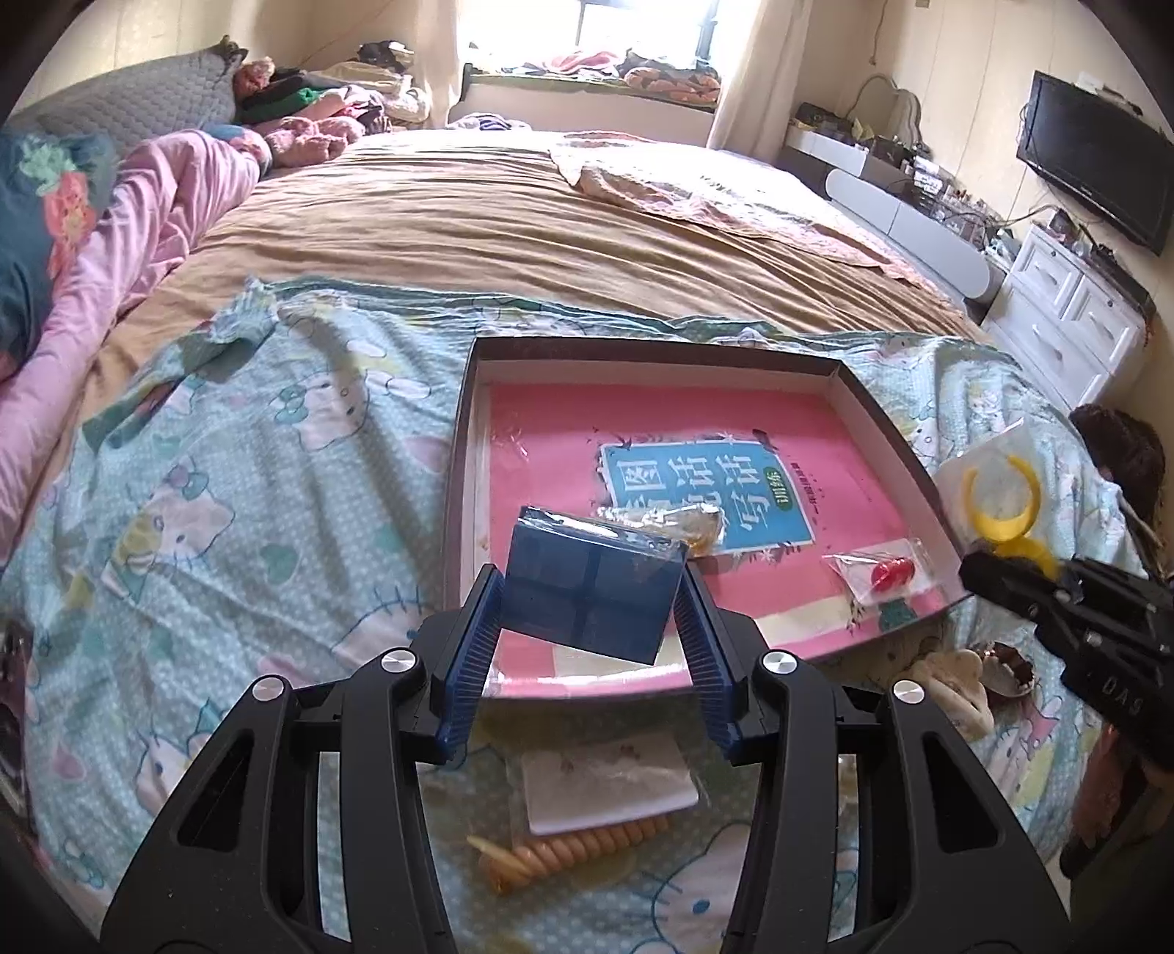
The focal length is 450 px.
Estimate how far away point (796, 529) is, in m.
0.250
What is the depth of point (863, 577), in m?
0.219
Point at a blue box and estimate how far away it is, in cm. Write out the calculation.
Pixel: (585, 584)
Edge pixels: (508, 565), (671, 605)
Span in pixels = √((671 - 508)² + (605 - 565)²) = 168 px
True span ≈ 4.3 cm
Depth = focal length × true span / span in pixels = 450 × 4.3 / 168 = 11.5 cm
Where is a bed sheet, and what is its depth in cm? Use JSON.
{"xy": [246, 518], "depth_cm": 21.0}
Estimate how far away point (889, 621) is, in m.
0.210
